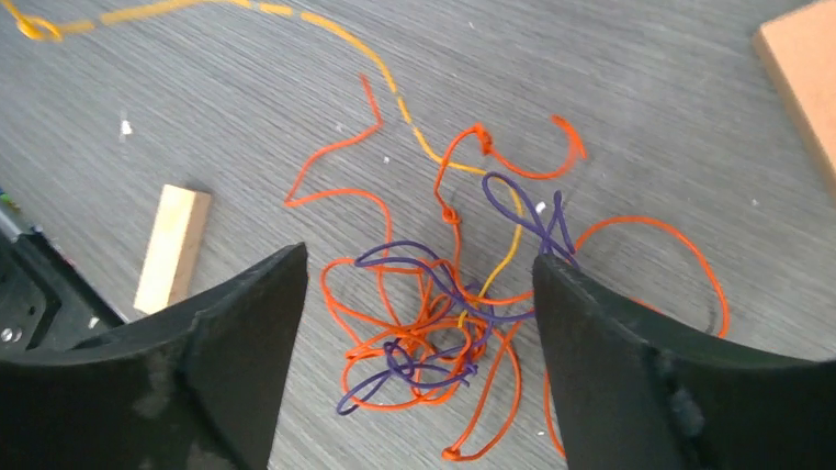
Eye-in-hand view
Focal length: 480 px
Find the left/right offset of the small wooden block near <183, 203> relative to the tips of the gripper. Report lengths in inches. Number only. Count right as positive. -5.4
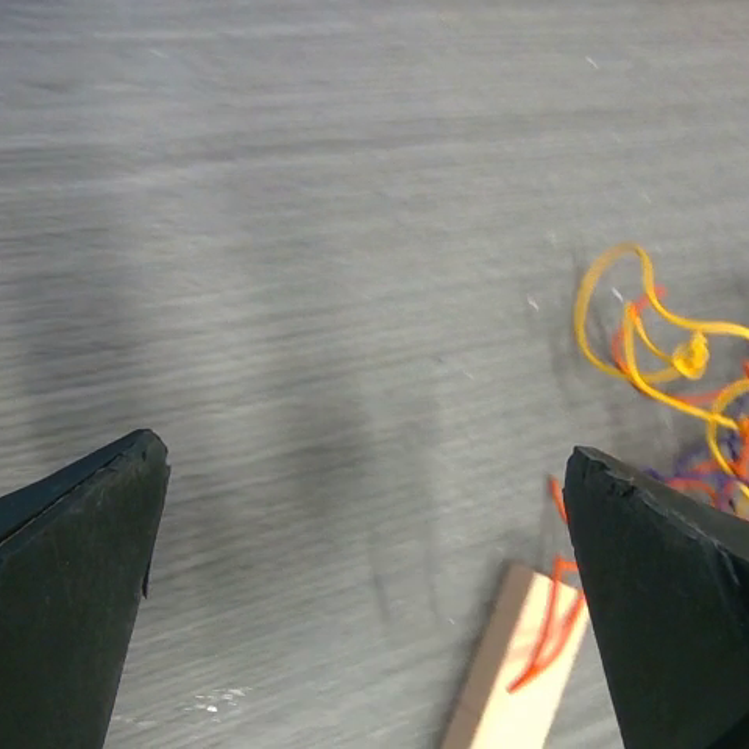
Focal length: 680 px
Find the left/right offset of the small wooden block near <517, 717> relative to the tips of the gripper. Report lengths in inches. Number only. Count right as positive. 1.7
